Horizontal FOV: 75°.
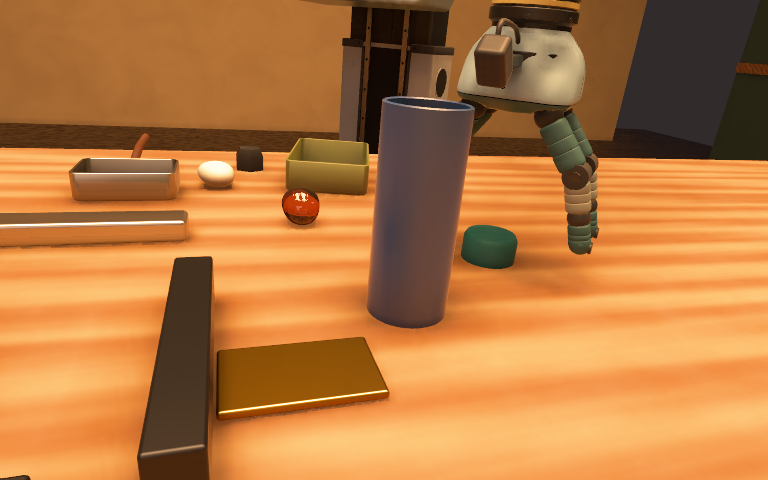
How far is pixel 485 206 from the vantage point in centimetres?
55.5

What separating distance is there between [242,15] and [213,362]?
4.84 m

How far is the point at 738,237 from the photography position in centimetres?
52.6

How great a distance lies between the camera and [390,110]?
268mm

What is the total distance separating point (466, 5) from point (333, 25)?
1.37 metres

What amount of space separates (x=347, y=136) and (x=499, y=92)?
0.81 metres

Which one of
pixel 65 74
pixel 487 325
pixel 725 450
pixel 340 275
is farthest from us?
pixel 65 74

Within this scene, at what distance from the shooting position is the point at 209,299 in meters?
0.26

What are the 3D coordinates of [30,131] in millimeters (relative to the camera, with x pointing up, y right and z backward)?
(870, -2835, -4030)

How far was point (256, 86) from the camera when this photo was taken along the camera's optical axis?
4725 mm

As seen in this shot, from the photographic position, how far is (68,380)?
0.779ft

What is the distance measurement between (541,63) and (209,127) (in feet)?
15.89

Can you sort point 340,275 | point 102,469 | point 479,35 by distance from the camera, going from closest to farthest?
1. point 102,469
2. point 340,275
3. point 479,35

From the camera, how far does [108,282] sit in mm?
328

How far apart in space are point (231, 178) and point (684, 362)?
1.432 feet

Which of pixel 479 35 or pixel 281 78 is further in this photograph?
pixel 479 35

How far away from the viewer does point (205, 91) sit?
461.5 centimetres

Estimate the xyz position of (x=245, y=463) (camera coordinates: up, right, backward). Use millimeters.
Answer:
(-89, -55, -201)

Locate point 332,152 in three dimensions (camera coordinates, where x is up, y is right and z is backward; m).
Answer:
(0.115, -0.067, -0.658)

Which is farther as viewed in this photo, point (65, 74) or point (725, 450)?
point (65, 74)

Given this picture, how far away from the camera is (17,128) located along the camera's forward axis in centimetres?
409.2

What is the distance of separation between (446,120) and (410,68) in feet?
2.61
